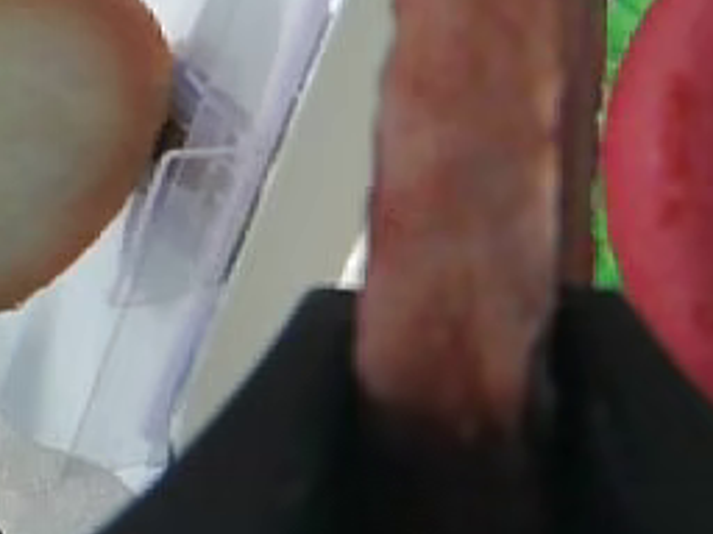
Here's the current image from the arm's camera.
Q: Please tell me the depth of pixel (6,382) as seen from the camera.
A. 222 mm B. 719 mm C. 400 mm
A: C
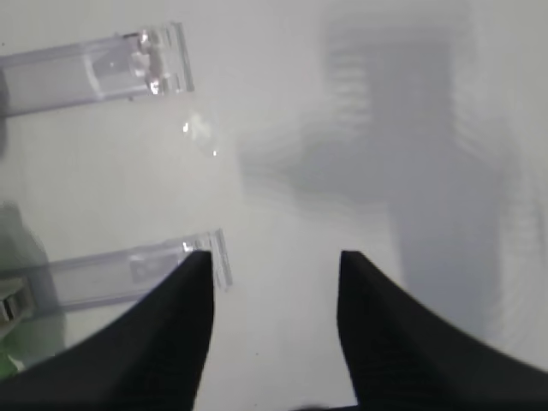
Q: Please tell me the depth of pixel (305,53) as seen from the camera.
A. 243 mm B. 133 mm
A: A
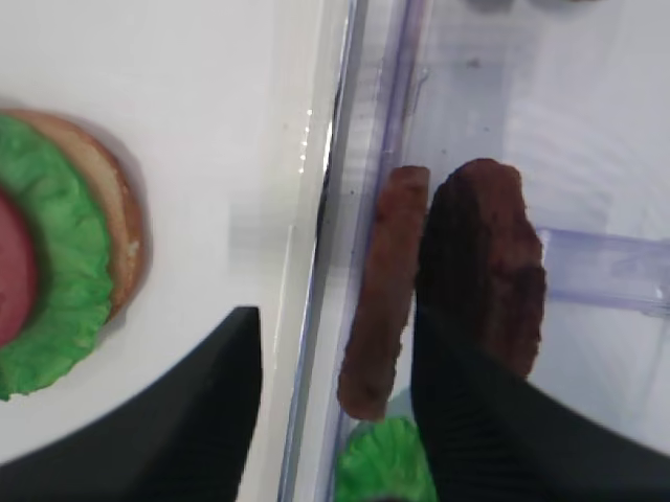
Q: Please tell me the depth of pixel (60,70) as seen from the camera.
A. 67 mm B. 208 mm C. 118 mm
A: B
